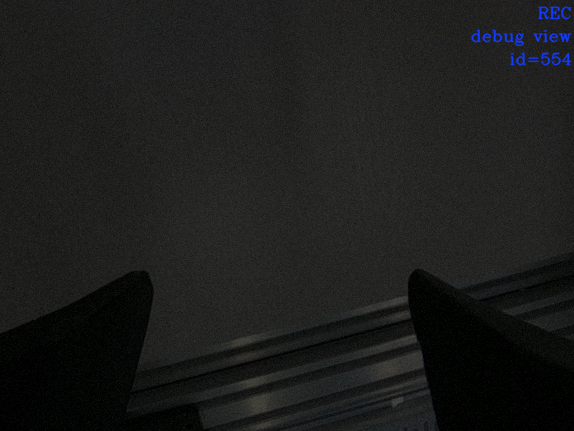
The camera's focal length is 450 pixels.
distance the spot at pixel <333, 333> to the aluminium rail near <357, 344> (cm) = 2.7
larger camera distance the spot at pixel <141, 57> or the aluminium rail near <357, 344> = aluminium rail near <357, 344>
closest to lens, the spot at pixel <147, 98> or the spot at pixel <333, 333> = spot at pixel <147, 98>
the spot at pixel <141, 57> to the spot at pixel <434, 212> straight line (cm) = 26.0
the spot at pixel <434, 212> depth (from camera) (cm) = 38.0
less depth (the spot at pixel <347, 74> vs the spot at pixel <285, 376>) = spot at pixel <347, 74>
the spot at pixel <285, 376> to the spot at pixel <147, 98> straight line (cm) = 26.0
